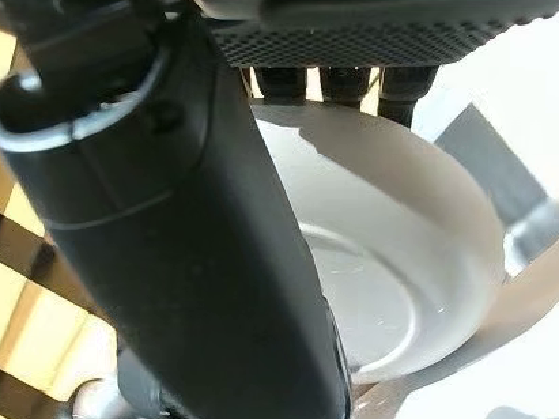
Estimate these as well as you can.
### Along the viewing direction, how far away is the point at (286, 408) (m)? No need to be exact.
The z-distance from the camera to the point at (286, 408) is 0.08m.

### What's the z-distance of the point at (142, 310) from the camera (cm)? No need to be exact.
Along the camera's viewing axis, the point at (142, 310) is 6cm out.

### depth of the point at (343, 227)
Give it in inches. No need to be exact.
The distance between the lens and the point at (343, 227) is 5in.

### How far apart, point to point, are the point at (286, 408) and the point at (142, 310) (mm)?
A straight line from the point at (286, 408) to the point at (142, 310) would be 37mm long.

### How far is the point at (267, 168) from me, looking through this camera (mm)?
Relative to the camera, the point at (267, 168) sits at a depth of 65mm.

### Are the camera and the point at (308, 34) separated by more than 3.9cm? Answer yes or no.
Yes

